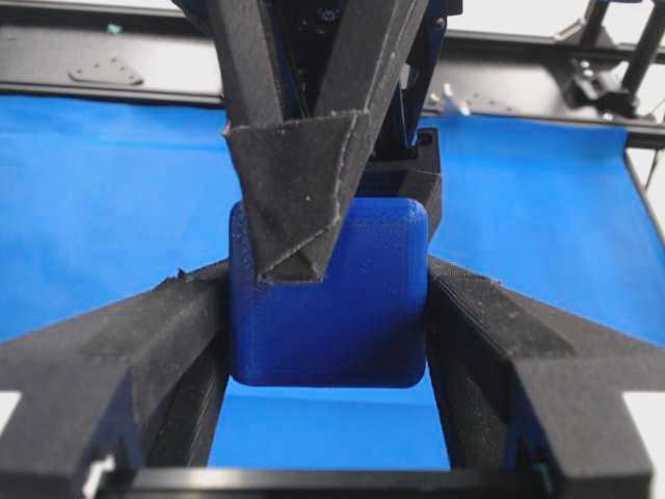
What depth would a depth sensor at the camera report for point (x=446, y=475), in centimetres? 7.3 centimetres
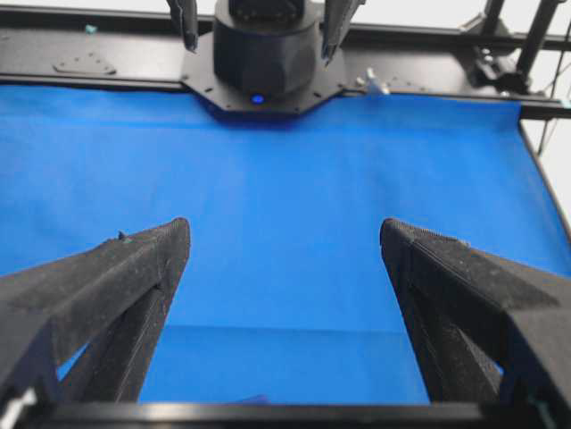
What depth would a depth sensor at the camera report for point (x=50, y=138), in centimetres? 60.8 centimetres
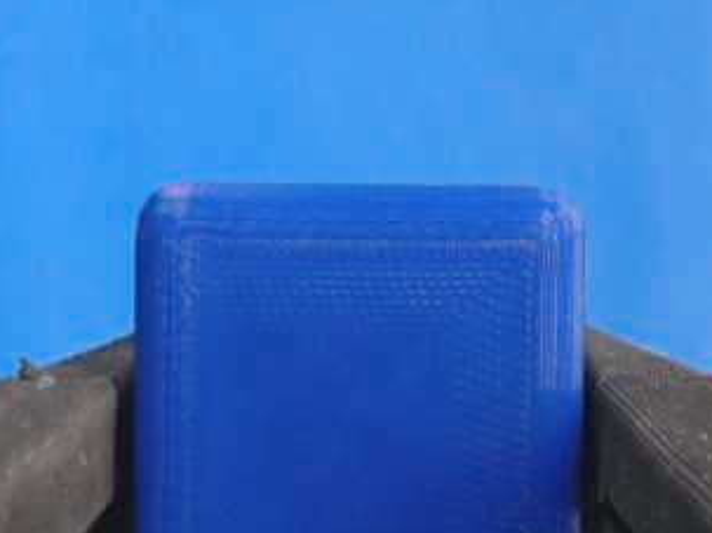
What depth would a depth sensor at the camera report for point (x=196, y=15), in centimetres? 37.9 centimetres
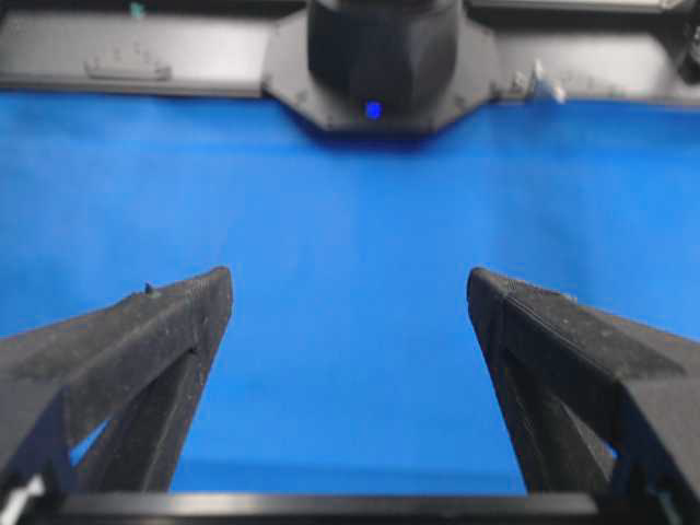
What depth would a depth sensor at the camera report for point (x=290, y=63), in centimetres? 57.4 centimetres
